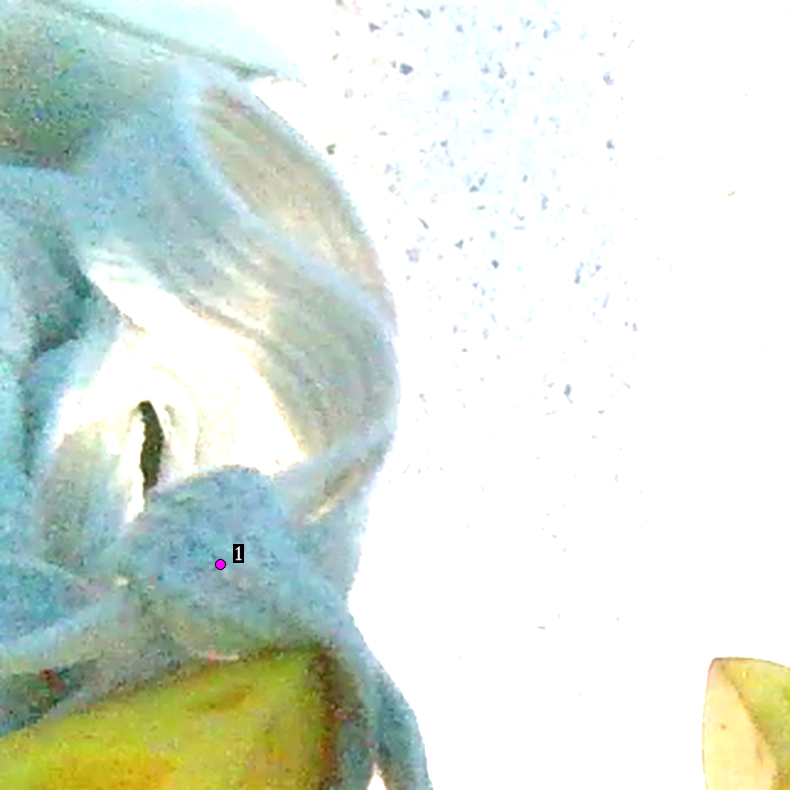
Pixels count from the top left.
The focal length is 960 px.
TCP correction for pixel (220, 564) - 1.0 inches to the left and 0.7 inches up.
